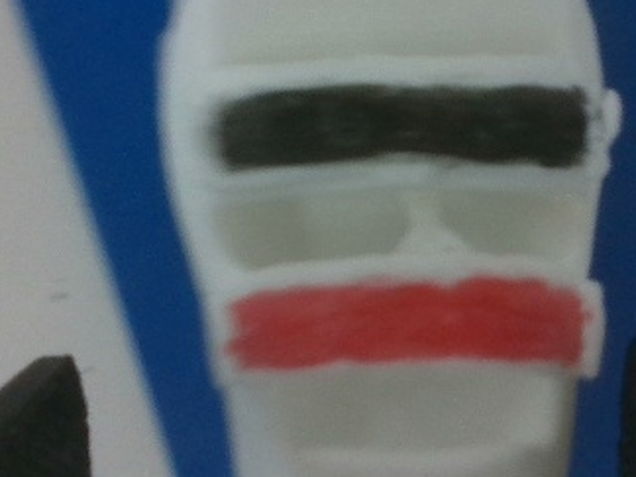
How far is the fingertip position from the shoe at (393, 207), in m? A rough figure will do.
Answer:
0.03 metres.
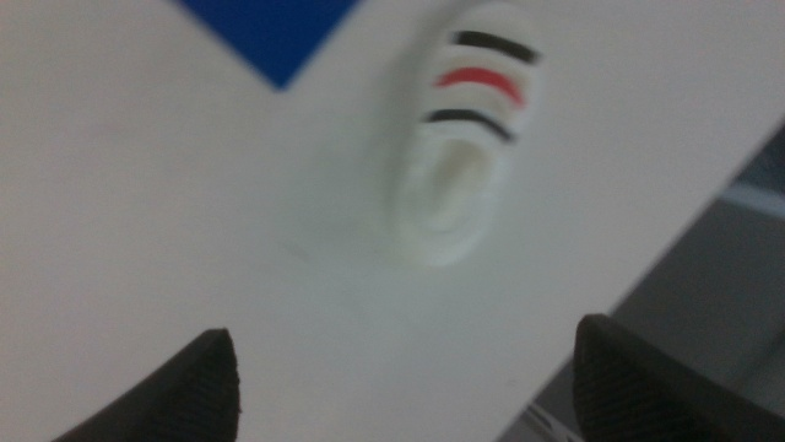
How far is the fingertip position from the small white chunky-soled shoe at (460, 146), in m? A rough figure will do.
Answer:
0.15 metres.
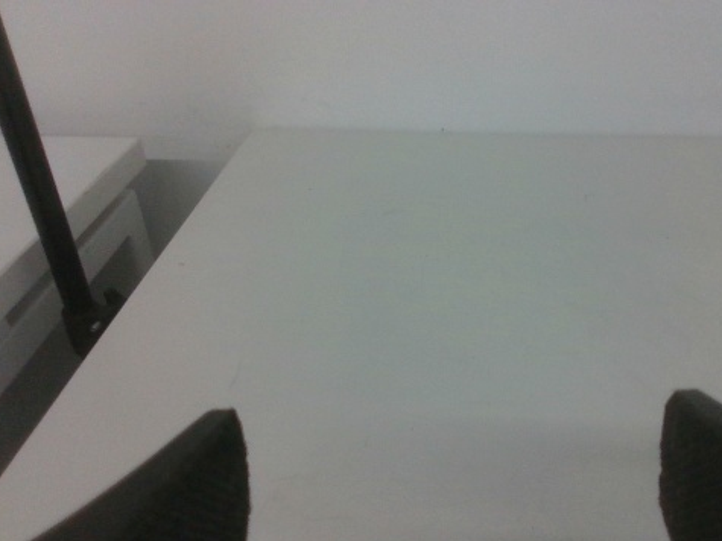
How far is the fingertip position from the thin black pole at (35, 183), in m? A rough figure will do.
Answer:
0.36 metres.
